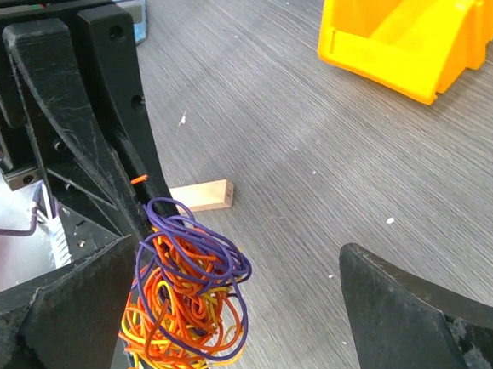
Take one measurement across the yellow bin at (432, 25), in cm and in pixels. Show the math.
Real size ≈ 13.1 cm
Edge pixels: (318, 52), (484, 52)
Apparent size = 484 − 318 = 166 px
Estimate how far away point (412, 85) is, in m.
0.277
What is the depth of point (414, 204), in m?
0.276
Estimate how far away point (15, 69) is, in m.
0.152
